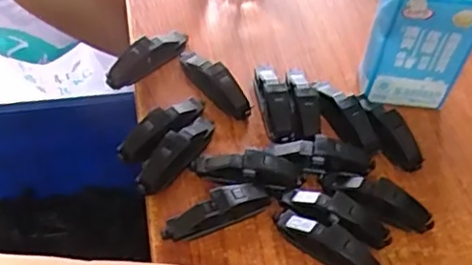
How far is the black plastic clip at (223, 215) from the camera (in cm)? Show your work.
Edge pixels: (162, 236), (269, 193)
True span ≈ 7.8 cm
Span in the image = √((269 - 162)² + (236 - 193)²) = 115 px
Focal length ≈ 590 px
Distance = focal length × true span / span in the image = 590 × 7.8 / 115 = 40.0 cm
